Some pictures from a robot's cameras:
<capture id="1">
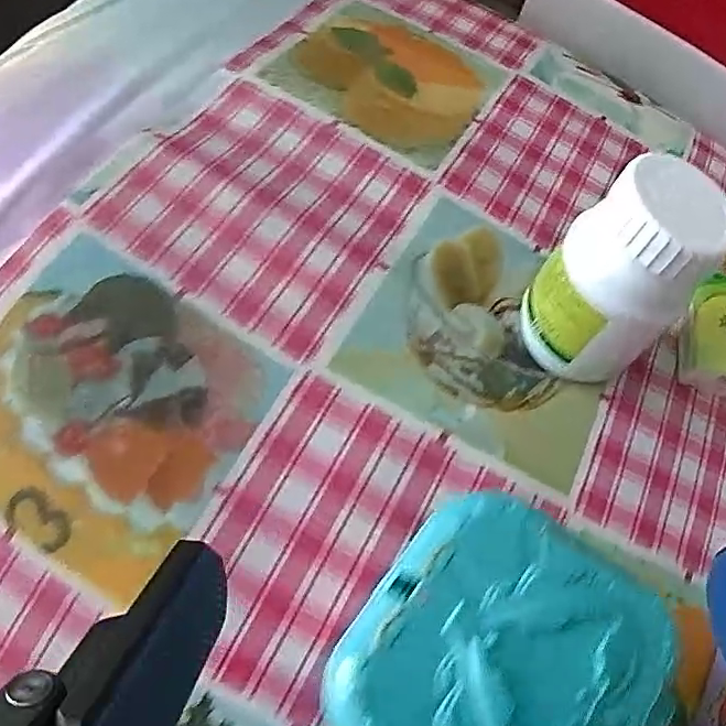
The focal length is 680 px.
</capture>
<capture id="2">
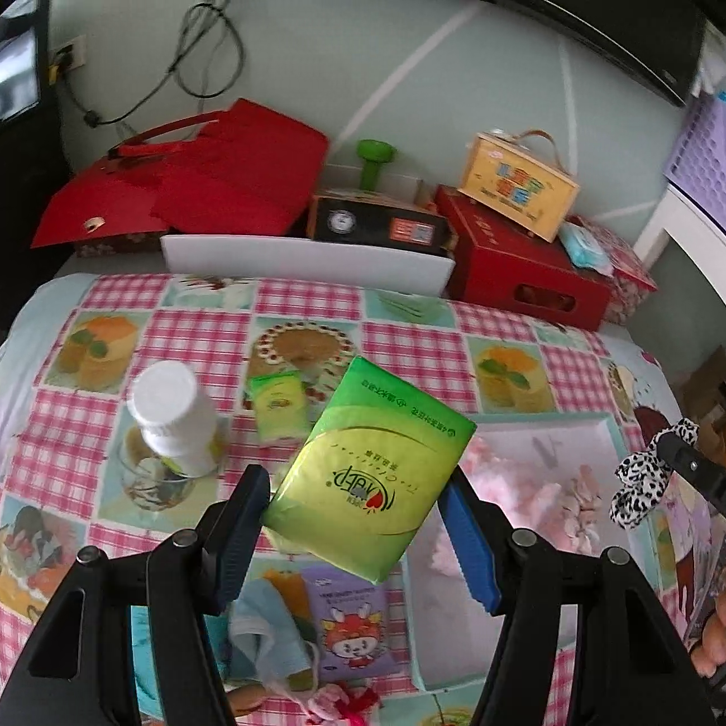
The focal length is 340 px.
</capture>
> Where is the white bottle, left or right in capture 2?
left
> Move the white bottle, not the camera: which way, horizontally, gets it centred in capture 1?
left
